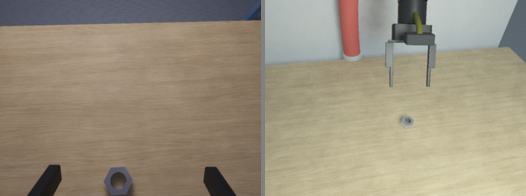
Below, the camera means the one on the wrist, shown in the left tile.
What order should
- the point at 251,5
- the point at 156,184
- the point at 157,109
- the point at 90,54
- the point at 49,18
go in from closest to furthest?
the point at 156,184
the point at 157,109
the point at 90,54
the point at 49,18
the point at 251,5

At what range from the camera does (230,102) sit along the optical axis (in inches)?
13.87

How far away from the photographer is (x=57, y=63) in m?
0.360

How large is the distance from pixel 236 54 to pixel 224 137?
18.0 centimetres

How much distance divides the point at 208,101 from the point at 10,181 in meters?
0.364

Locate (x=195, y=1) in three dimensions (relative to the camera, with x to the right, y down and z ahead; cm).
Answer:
(48.6, -71.6, 137.8)

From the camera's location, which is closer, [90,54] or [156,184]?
[156,184]

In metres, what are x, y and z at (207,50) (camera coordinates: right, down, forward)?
(0.161, -0.099, 0.387)

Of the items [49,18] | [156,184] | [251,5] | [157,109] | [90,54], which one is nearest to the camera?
[156,184]

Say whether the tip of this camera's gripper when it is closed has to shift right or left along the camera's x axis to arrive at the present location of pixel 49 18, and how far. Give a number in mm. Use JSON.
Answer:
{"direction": "left", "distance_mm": 551}

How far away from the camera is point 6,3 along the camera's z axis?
1.285 m

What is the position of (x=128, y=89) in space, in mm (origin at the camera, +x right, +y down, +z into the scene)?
(-3, -16, 350)

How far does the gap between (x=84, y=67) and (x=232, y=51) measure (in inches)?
12.00

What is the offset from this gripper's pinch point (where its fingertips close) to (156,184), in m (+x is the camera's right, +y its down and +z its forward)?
(0.041, 0.090, 0.178)

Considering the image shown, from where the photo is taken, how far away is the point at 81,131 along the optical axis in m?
0.322

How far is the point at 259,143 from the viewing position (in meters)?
0.331

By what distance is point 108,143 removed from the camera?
0.317 meters

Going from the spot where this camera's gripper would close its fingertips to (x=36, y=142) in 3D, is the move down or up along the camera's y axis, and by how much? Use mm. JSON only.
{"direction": "down", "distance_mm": 24}

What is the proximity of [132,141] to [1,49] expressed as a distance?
30.9 centimetres

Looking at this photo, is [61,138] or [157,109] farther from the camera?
[157,109]

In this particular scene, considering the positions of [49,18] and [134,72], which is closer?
[134,72]

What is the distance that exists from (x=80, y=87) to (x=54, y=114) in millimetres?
66

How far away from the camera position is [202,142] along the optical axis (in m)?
0.326

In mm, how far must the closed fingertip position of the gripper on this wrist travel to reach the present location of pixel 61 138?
227

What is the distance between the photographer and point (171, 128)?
0.331 metres

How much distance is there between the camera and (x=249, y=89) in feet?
1.192

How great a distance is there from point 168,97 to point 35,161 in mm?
254
